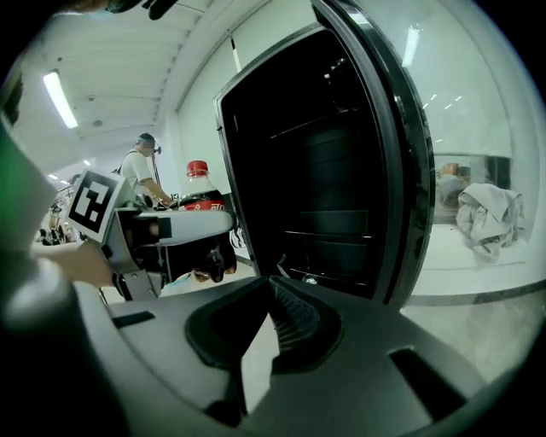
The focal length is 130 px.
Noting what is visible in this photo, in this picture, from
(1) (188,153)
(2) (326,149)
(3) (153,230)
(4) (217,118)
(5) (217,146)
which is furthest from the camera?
(1) (188,153)

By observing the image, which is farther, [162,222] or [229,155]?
[229,155]

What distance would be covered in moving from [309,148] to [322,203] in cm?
22.6

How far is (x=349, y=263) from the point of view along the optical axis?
19.87 inches

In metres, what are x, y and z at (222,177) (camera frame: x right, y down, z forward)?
(-0.567, -0.432, 1.364)

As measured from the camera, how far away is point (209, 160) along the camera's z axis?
142.0 centimetres

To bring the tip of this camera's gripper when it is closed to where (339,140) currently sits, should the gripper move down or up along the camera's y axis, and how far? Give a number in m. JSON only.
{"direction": "up", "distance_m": 0.322}

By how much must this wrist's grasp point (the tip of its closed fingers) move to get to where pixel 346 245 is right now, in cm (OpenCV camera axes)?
(31.7, 6.9, 38.3)

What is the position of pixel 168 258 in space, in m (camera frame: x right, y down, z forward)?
(-0.135, 0.054, 0.136)

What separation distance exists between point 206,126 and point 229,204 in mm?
1003

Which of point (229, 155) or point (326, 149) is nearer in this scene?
point (229, 155)

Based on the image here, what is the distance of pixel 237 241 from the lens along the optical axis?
1.149 m

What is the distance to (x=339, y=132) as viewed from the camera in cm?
37.6

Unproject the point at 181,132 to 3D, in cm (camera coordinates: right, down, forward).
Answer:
(-159.5, -146.3, 173.7)

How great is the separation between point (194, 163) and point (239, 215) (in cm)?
21.8

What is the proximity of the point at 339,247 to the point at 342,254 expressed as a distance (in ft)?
0.119

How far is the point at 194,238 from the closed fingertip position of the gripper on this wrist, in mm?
74

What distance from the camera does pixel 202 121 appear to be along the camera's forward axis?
1278 millimetres

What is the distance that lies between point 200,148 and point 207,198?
1.817 m

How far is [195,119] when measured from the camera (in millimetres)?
1356

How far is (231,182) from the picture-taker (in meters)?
0.337

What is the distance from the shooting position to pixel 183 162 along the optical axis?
1.952 m

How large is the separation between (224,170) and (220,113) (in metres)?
1.096

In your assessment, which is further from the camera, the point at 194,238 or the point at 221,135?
the point at 221,135

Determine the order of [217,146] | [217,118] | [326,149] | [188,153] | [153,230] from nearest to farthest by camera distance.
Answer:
1. [153,230]
2. [217,118]
3. [326,149]
4. [217,146]
5. [188,153]

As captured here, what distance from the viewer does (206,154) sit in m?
1.419

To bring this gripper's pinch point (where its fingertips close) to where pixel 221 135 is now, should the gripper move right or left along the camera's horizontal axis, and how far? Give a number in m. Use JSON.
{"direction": "left", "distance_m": 0.133}
